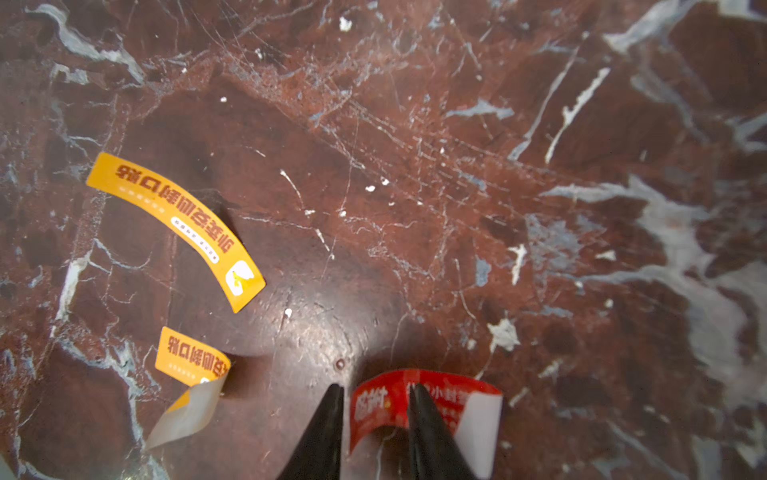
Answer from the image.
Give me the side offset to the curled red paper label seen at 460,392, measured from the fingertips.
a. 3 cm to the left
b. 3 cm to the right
b. 3 cm to the right
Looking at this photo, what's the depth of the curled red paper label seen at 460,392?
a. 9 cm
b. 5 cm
a. 9 cm
